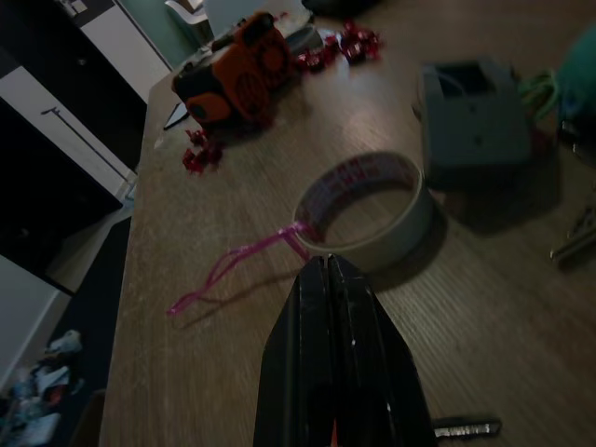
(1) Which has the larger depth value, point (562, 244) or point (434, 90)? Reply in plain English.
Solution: My answer is point (434, 90).
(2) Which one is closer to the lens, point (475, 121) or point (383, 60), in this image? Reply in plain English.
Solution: That's point (475, 121).
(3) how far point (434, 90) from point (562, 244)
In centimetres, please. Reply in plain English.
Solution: roughly 10.8 cm
